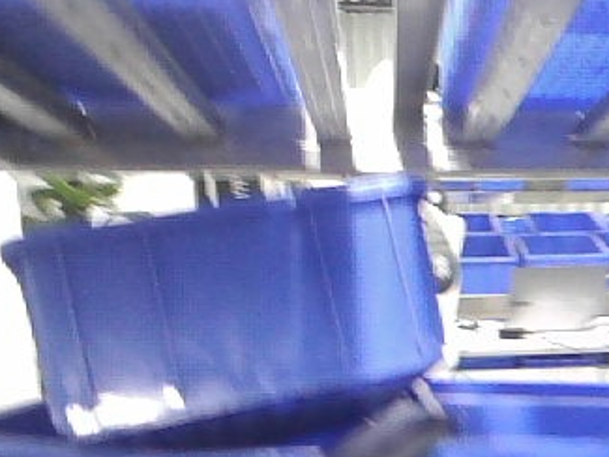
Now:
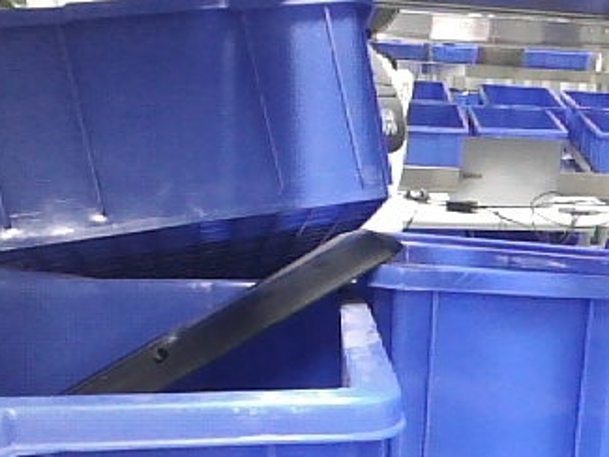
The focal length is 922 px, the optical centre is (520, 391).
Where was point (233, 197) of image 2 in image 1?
[300, 372]
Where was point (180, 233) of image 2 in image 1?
[252, 411]
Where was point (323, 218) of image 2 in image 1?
[383, 384]
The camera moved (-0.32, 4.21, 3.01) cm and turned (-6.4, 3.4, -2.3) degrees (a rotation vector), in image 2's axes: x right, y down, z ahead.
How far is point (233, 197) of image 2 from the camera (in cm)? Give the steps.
In image 1: (300, 372)
Lens distortion: small
Without the rotation = (300, 372) rotated by (6.4, -3.4, 2.3) degrees = (242, 257)
Shift in y = 257 - 197 = 60 px
Pixels from centre = 257 - 391 = -134 px
Depth = (focal length · move down - pixels from centre · move ahead) / shift = (922 · 4.21 - (-134) · 3.01) / 60 = (3881.62 - (-403.34)) / 60 = 4284.96 / 60 = 71.4 cm
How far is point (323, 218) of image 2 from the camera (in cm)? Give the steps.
In image 1: (383, 384)
Lens distortion: small
Without the rotation = (383, 384) rotated by (6.4, -3.4, 2.3) degrees = (328, 273)
Shift in y = 273 - 218 = 55 px
Pixels from centre = 273 - 391 = -118 px
Depth = (focal length · move down - pixels from centre · move ahead) / shift = (922 · 4.21 - (-118) · 3.01) / 55 = (3881.62 - (-355.18)) / 55 = 4236.8 / 55 = 77.0 cm
